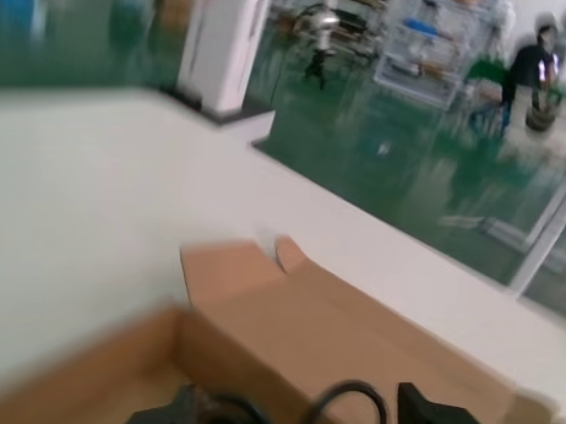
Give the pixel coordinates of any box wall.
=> (293, 329)
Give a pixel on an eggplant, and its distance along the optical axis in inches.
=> No eggplant in view, so I can't say.
